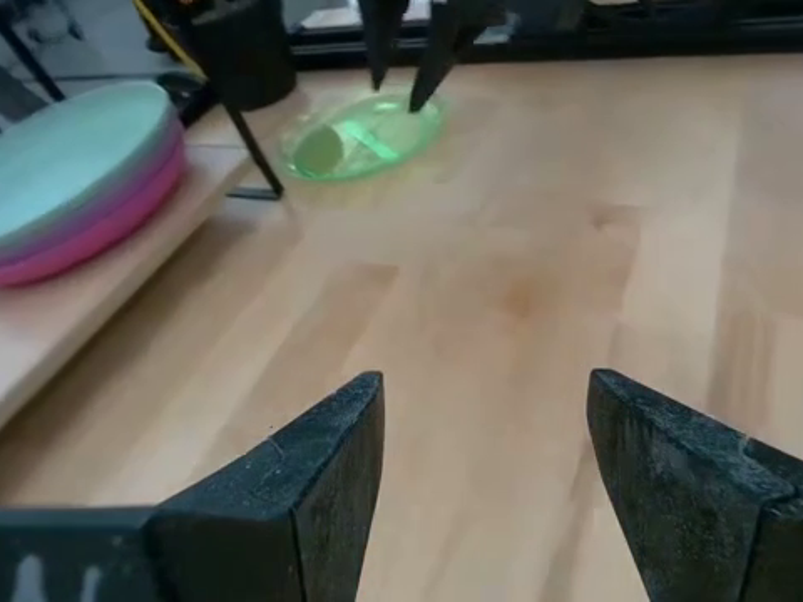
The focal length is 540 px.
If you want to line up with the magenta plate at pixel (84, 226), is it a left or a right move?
I'm going with left.

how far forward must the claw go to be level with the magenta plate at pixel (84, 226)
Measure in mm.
Close to 232 millimetres.

